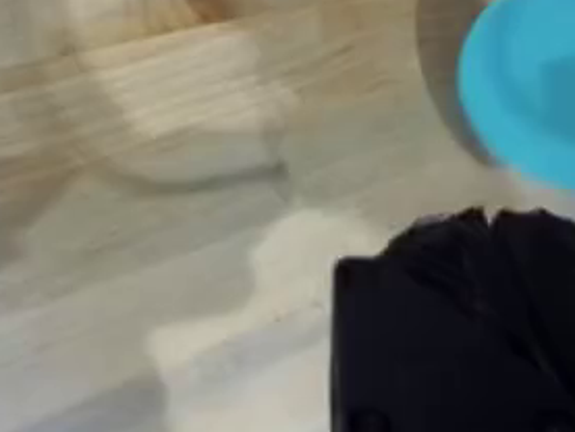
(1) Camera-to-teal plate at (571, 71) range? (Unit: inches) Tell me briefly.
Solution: I'd estimate 12.2 inches.
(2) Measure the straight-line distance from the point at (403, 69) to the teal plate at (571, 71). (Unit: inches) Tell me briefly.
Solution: About 3.3 inches.
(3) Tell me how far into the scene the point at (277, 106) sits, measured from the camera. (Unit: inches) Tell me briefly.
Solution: Roughly 13.1 inches.
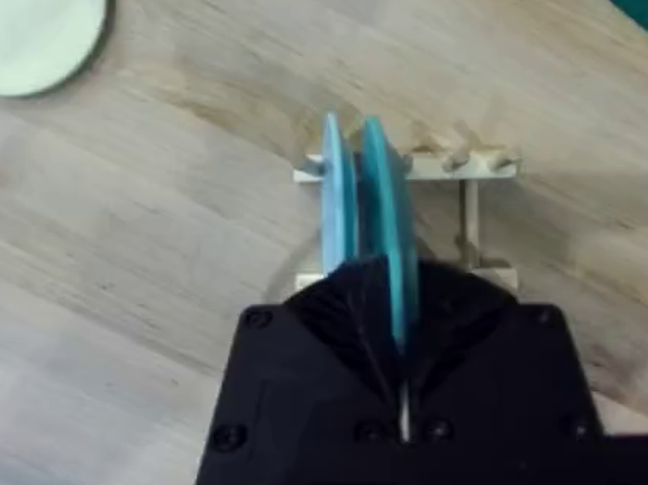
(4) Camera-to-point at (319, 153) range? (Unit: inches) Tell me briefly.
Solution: I'd estimate 13.3 inches.
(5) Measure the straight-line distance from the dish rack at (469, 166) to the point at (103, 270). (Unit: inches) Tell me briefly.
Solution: About 8.8 inches.
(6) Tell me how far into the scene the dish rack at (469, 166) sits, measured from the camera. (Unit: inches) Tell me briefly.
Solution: Roughly 12.3 inches.
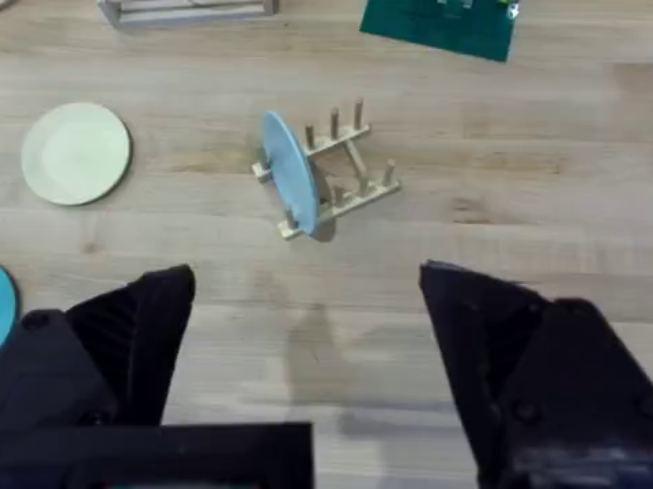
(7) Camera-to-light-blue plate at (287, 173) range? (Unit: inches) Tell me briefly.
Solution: I'd estimate 17.9 inches.
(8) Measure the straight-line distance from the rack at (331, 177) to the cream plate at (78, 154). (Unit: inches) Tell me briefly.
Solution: About 10.5 inches.
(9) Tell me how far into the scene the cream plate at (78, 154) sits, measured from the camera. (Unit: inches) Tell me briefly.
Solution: Roughly 20.2 inches.
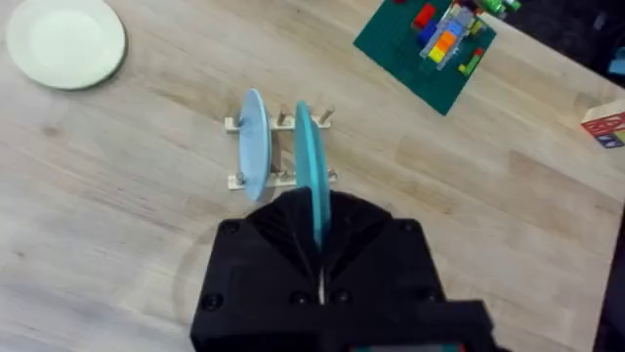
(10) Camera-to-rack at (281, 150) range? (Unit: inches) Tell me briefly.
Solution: I'd estimate 17.2 inches.
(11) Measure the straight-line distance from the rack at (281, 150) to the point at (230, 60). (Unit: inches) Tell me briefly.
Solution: About 5.0 inches.
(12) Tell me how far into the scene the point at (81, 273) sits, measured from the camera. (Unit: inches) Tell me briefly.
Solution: Roughly 14.8 inches.
